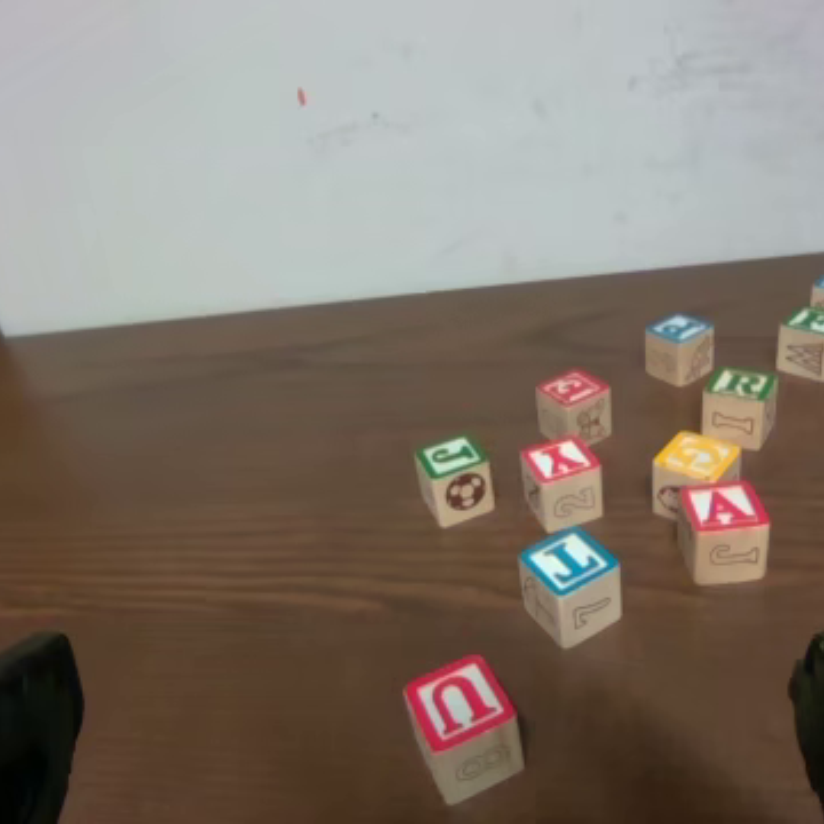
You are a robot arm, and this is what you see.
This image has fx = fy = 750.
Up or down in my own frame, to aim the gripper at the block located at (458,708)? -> down
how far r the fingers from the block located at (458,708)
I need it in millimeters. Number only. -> 164
